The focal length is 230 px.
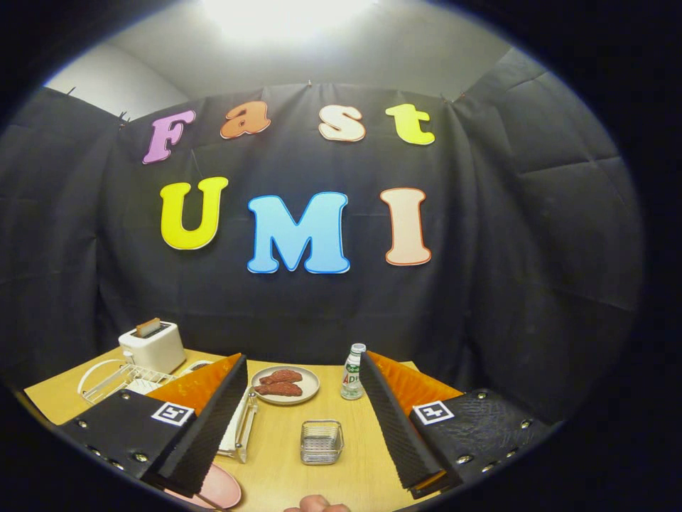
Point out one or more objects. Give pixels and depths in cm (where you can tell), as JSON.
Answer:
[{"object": "small bottle", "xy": [352, 372], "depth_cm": 49.4}, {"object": "small wire basket", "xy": [320, 441]}, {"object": "wooden worktop", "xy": [273, 470]}, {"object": "white dish rack", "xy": [113, 377]}, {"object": "toaster", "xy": [153, 345], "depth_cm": 44.8}, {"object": "plate", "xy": [219, 488]}]

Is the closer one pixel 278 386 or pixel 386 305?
pixel 278 386

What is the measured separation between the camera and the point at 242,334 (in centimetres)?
73.1

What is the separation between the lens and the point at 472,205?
77.7 centimetres

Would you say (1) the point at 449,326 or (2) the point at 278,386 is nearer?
(2) the point at 278,386

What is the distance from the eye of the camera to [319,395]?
1.770ft

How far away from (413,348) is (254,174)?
927 millimetres

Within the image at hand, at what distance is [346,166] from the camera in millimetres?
774

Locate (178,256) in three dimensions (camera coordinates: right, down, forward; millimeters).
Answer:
(-602, -5, 719)

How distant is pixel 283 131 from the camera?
2.521 ft

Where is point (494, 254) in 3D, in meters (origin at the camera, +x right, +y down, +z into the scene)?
(0.552, -0.014, 0.698)

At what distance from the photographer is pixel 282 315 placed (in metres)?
0.74

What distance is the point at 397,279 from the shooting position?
0.77m

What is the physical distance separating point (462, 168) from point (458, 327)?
712 mm

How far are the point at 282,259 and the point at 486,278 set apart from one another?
2.405 feet

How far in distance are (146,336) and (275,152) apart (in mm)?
842

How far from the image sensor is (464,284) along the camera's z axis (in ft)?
2.58

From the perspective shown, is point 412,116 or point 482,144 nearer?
point 482,144
